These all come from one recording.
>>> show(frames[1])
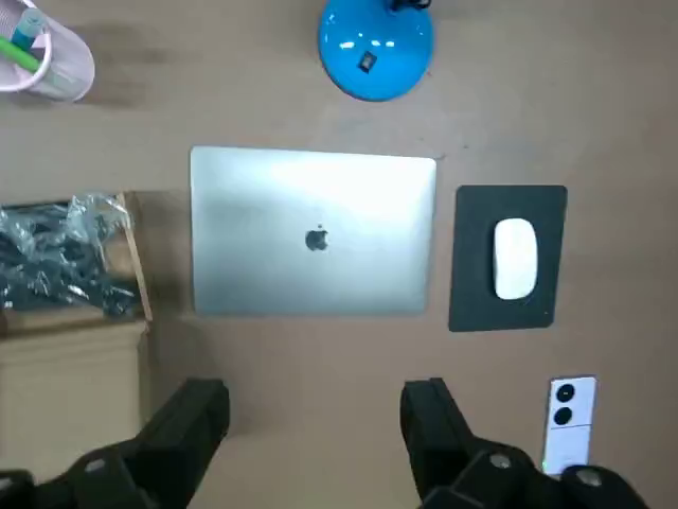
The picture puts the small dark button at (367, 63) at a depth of 0.464 m.
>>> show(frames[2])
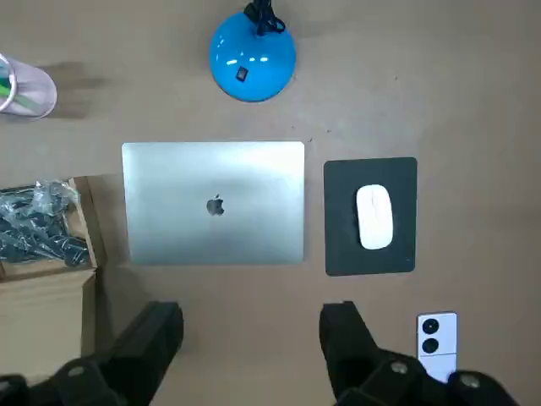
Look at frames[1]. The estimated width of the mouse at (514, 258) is 0.060 m.
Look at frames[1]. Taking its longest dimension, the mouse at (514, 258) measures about 0.113 m.
